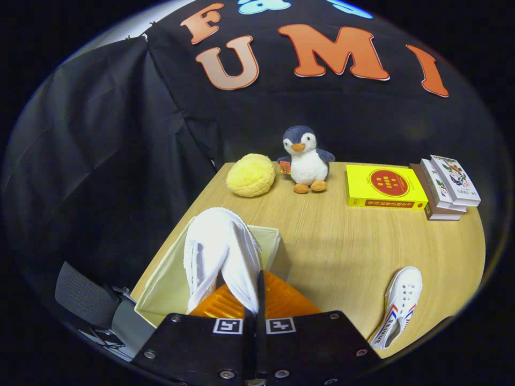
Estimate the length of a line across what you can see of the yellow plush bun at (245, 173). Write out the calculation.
Real size ≈ 14.0 cm
Edges: (230, 168), (272, 182)
Size in the image = √((272 - 230)² + (182 - 168)²) = 44 px
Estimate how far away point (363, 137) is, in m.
0.566
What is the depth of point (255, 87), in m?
0.605
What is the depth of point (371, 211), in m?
0.405
